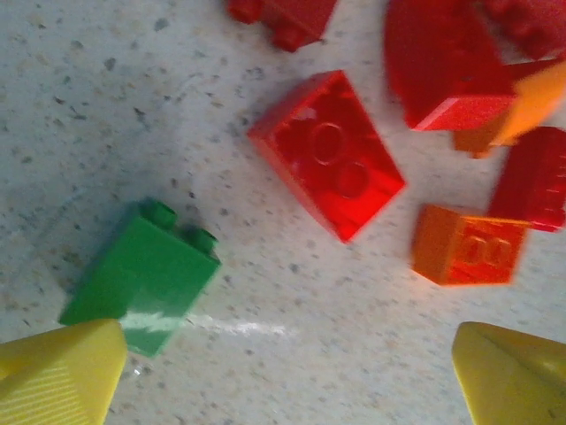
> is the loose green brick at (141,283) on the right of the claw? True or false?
False
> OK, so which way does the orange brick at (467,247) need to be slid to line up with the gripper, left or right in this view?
Left
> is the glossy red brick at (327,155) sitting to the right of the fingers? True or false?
True
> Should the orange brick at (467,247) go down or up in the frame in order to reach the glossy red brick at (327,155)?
Up
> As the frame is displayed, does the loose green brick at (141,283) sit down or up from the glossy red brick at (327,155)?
Down
